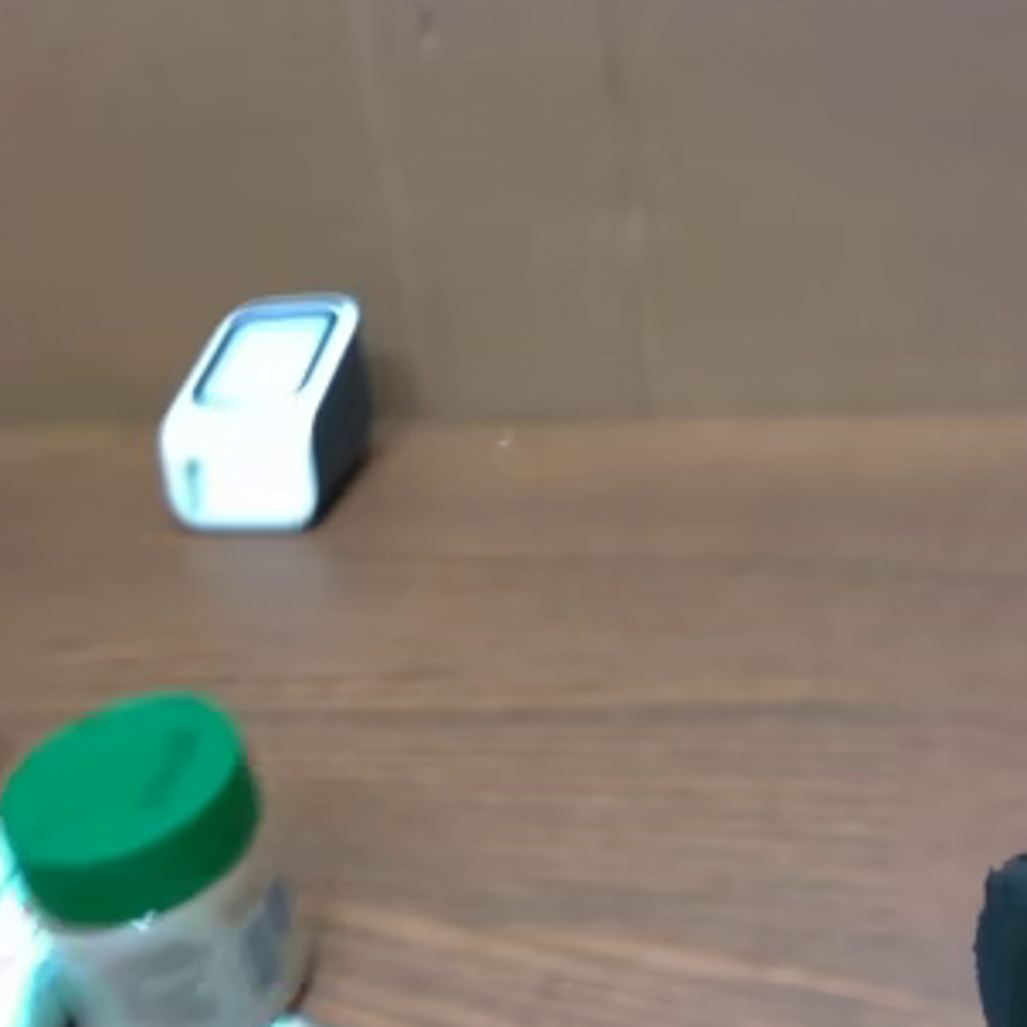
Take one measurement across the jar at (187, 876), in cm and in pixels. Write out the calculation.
True size ≈ 5.8 cm
Edge pixels: (44, 926), (272, 848)
Size in pixels = √((272 − 44)² + (926 − 848)²) = 241 px
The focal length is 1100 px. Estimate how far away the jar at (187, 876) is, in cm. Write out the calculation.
Depth = focal length × true size ÷ size in pixels = 1100 × 5.8 ÷ 241 = 26.5 cm
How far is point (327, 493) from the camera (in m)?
0.589
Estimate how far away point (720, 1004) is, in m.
0.289
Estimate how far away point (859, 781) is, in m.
0.353
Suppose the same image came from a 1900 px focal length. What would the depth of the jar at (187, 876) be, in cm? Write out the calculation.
Depth = focal length × true size ÷ size in pixels = 1900 × 5.8 ÷ 241 = 45.7 cm
